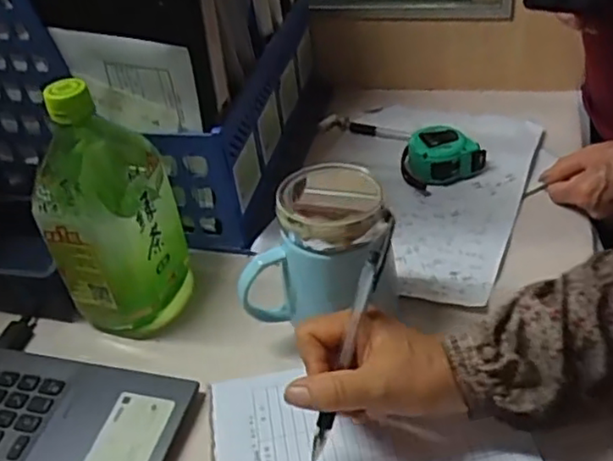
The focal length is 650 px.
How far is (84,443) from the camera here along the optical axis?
1.486ft

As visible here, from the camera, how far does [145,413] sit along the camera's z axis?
1.525 feet

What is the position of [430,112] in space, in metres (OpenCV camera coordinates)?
(0.143, -0.137, 0.756)

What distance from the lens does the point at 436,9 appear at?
0.746 m

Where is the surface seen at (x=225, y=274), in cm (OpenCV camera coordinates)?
(-7.2, 4.0, 58.6)

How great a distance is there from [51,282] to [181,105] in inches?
7.05

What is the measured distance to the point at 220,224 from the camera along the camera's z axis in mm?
597

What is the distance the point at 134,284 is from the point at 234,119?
0.159 meters

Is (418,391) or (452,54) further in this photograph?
(452,54)

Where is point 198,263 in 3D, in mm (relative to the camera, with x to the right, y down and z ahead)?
(-99, 30, 603)

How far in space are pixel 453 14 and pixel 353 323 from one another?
0.471 m

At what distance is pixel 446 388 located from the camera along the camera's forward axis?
398mm

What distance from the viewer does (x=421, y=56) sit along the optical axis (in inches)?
30.42

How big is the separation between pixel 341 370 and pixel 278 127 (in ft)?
1.064

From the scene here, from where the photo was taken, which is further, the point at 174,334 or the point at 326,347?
the point at 174,334

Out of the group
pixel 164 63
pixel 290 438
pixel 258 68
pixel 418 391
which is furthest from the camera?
pixel 258 68

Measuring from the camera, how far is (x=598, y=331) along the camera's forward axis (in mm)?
378

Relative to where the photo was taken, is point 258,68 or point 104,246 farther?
point 258,68

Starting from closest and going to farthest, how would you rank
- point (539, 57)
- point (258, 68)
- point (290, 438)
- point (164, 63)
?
point (290, 438) → point (164, 63) → point (258, 68) → point (539, 57)

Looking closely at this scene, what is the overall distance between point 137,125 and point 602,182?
0.397 metres

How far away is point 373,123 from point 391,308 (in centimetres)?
28.4

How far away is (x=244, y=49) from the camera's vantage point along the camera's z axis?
563 millimetres

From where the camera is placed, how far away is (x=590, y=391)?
387 millimetres
